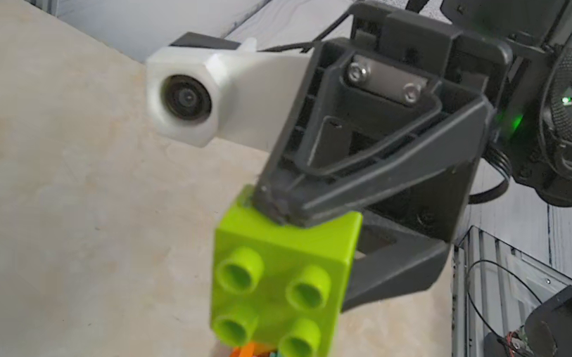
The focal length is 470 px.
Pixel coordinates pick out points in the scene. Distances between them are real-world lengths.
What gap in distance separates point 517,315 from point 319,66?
0.545 metres

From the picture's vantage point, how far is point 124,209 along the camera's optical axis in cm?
50.1

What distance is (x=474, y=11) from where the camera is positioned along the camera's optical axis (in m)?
0.203

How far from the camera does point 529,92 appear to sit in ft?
0.723

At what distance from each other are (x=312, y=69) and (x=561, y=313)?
1.190 feet

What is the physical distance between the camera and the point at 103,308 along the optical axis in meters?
0.415

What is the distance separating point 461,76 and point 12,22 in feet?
2.211

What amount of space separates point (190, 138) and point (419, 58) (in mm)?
99

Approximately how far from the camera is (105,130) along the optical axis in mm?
581

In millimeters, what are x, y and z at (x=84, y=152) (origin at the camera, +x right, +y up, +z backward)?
(-203, 26, -542)

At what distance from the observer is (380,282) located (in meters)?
0.155

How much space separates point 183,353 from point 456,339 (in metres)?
0.297

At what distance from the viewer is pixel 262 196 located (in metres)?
0.116

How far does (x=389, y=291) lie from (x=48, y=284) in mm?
338

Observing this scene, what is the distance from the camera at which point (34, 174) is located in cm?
49.8

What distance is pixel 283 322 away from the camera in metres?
0.118

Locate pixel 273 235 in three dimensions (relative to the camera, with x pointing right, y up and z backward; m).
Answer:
(-0.002, -0.012, -0.110)

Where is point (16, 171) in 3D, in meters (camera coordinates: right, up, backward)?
(-0.241, 0.007, -0.492)
